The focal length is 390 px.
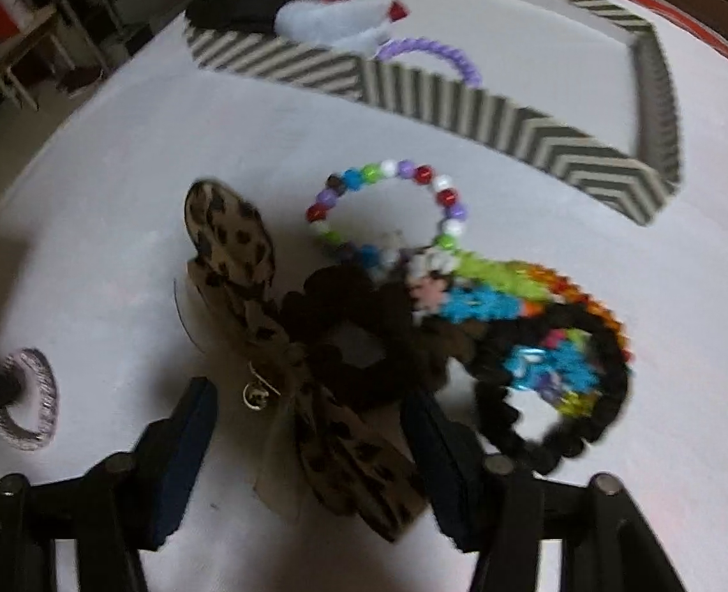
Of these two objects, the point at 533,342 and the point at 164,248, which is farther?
the point at 164,248

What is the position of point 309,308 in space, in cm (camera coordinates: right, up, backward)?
(-2.1, -0.5, -14.8)

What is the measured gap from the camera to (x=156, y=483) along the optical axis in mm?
65

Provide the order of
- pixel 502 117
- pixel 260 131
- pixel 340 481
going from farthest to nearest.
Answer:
pixel 260 131
pixel 502 117
pixel 340 481

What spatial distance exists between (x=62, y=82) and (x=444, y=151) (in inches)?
106.60

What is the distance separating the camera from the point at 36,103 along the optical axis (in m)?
1.609

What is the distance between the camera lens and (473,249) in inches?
6.76

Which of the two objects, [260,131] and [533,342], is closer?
[533,342]

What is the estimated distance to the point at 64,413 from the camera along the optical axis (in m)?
0.149

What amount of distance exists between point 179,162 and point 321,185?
94mm

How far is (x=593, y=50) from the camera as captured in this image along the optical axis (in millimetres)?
235

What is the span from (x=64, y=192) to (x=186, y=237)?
0.129 meters

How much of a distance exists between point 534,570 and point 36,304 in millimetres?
261

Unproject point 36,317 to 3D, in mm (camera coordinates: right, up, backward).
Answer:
(-191, -14, -171)

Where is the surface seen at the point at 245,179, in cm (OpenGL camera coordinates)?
(-6.3, 6.3, -19.7)

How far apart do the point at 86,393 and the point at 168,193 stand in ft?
0.393

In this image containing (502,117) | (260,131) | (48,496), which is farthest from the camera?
(260,131)

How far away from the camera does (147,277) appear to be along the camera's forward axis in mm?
176

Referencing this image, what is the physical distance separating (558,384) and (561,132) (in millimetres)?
112

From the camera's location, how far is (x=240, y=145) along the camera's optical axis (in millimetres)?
208

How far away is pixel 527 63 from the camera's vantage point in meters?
0.225

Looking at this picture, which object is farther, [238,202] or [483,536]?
[238,202]

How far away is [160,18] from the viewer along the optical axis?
5.457 ft
